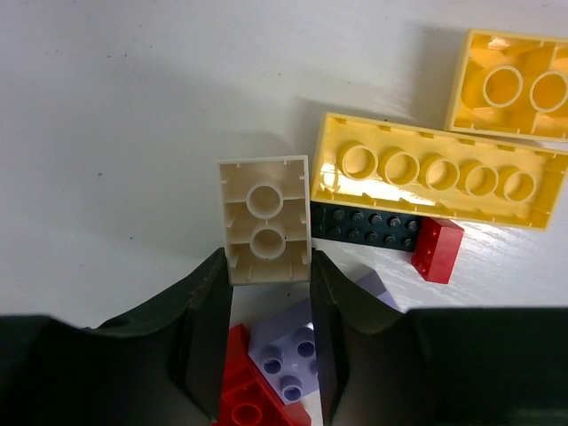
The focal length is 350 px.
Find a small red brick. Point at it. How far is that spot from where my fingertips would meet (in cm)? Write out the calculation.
Where the fingertips would meet: pixel (271, 256), depth ≈ 14.9 cm
Small red brick: pixel (437, 250), depth ≈ 13.5 cm
Forward = object depth − fingertip depth = 13.5 − 14.9 = -1.4 cm
Right of the fingertips ≈ 6.5 cm
Down from the fingertips ≈ -0.4 cm
Total distance = √(forward² + right² + down²) = √((-1.4)² + 6.5² + (-0.4)²) = 6.7 cm
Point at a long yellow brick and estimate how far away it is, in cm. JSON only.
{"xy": [439, 173], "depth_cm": 13.0}
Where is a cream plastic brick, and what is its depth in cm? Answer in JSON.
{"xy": [264, 204], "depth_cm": 12.5}
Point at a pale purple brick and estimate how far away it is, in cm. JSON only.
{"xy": [297, 359], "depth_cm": 14.1}
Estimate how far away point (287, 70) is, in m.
0.132
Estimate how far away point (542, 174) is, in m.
0.131
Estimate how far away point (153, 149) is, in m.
0.139
